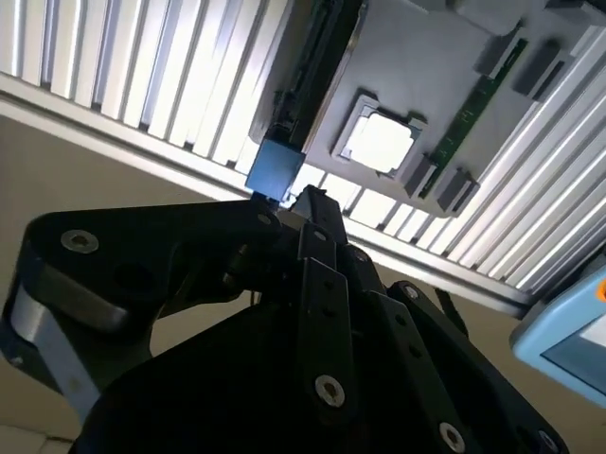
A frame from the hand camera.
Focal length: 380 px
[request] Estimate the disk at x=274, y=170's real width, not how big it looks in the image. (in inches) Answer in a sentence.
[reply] For the disk at x=274, y=170, the width is 0.8in.
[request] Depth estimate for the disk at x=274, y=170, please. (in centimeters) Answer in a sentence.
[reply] The camera is separated from the disk at x=274, y=170 by 17.0cm.
